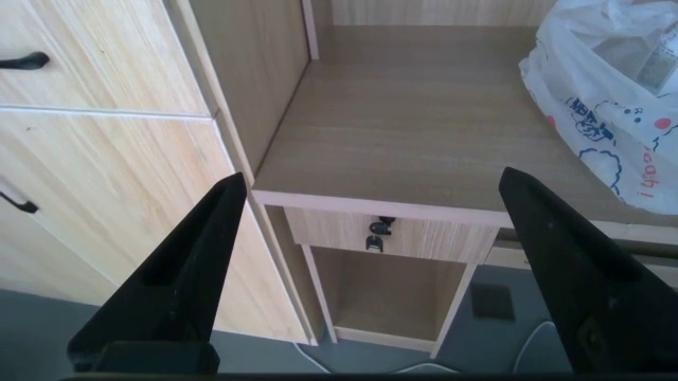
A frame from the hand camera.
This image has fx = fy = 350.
Prompt: What depth would a depth sensor at the camera report for the spot at pixel (267,40)? Round it. Use a full sentence.
Response: The distance between the lens and the spot at pixel (267,40) is 45 cm.

Prompt: Report the depth value at the spot at pixel (655,256). Round it. Use a full sentence.
Response: From where the picture was taken, the spot at pixel (655,256) is about 43 cm away.

Prompt: So how far away from us is the spot at pixel (55,269) in this picture? Round it. Use a full sentence.
Response: The z-distance from the camera to the spot at pixel (55,269) is 79 cm.

Prompt: From where this photo was taken, how far away is the spot at pixel (301,17)? Round it. Use a full sentence.
Response: In camera coordinates, the spot at pixel (301,17) has a depth of 56 cm.

Prompt: From this vantage point, how far off is the spot at pixel (38,168)? Round it. Use a full sentence.
Response: The picture puts the spot at pixel (38,168) at a depth of 48 cm.

Prompt: What depth would a depth sensor at the camera report for the spot at pixel (86,97)? Round it. Use a full sentence.
Response: The spot at pixel (86,97) is at a depth of 37 cm.

Prompt: What depth would a depth sensor at the camera report for the spot at pixel (182,206)? Round it. Use a full sentence.
Response: The camera is separated from the spot at pixel (182,206) by 50 cm.

